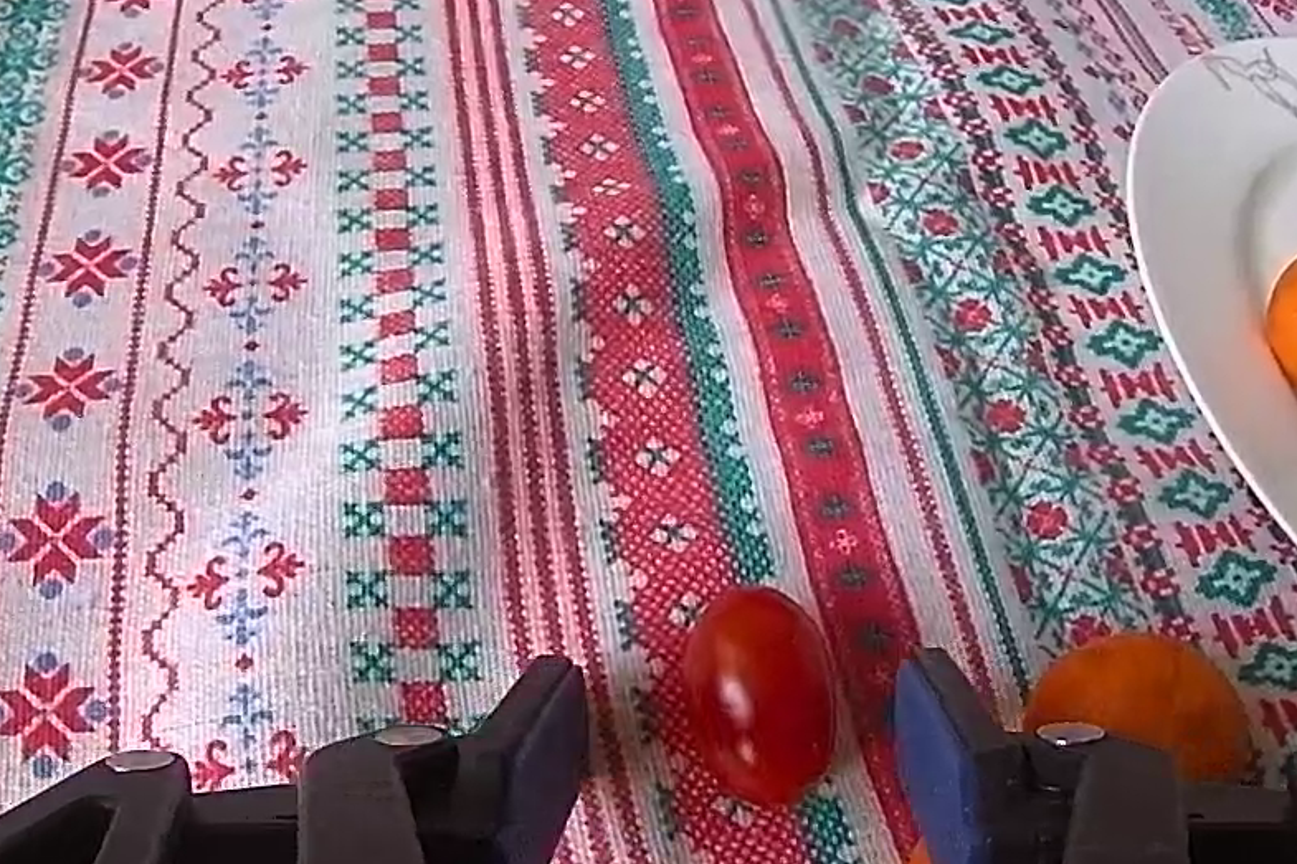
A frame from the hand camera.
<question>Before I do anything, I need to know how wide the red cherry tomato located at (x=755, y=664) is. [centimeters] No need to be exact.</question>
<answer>2 cm</answer>
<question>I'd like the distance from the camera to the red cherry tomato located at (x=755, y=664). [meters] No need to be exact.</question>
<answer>0.16 m</answer>
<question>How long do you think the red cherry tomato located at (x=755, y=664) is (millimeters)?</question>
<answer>30 mm</answer>
